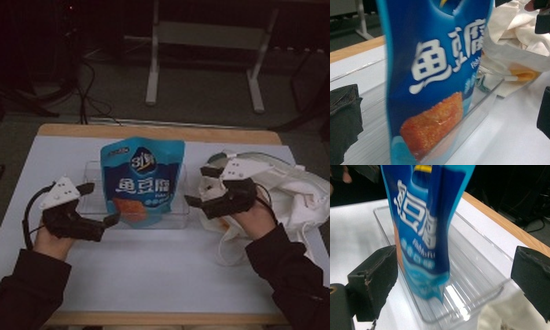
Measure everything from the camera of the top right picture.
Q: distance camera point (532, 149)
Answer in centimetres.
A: 26.7 cm.
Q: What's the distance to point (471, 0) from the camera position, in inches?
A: 6.7 in.
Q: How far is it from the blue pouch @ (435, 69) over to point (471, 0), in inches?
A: 3.0 in.
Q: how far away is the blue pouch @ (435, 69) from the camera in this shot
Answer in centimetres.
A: 14.9 cm.
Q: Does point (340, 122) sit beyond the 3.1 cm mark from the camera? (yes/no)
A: Yes.
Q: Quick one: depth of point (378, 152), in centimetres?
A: 23.2 cm.
